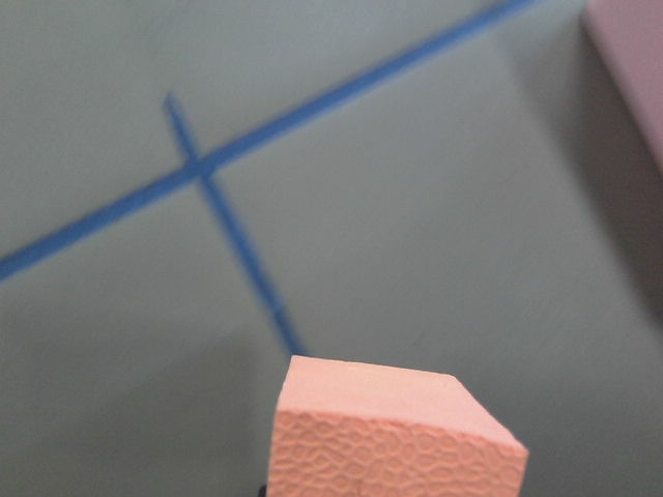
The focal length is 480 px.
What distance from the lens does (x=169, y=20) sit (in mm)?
249

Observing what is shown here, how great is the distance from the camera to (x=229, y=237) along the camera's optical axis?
0.799 feet

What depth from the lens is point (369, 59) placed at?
267 millimetres

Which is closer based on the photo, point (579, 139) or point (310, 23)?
point (310, 23)

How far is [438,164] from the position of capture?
268mm

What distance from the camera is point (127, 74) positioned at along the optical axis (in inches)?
9.57

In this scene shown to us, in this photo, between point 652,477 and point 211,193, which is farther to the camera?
point 652,477

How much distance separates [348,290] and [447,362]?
66mm

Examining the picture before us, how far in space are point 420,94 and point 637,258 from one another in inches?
6.31

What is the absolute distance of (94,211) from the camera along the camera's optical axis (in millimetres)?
234

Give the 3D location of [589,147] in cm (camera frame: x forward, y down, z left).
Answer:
(28.5, -6.2, -15.3)

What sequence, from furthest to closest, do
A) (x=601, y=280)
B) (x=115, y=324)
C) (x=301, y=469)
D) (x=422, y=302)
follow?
(x=601, y=280)
(x=422, y=302)
(x=115, y=324)
(x=301, y=469)

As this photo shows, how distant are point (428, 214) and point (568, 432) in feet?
0.468

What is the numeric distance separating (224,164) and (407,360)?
5.49 inches

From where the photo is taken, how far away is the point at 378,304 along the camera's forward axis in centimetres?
25.3

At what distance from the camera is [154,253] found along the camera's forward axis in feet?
0.777

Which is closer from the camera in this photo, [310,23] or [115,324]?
[115,324]

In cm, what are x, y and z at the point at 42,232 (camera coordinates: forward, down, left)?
(22.9, -0.9, 13.7)

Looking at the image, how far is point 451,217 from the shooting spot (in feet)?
0.871

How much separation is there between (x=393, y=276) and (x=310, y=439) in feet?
0.492

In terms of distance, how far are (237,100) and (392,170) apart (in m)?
0.089

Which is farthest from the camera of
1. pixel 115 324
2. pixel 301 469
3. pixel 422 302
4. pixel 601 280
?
pixel 601 280

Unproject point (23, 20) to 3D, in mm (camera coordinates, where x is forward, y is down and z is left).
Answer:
(237, -115, 153)
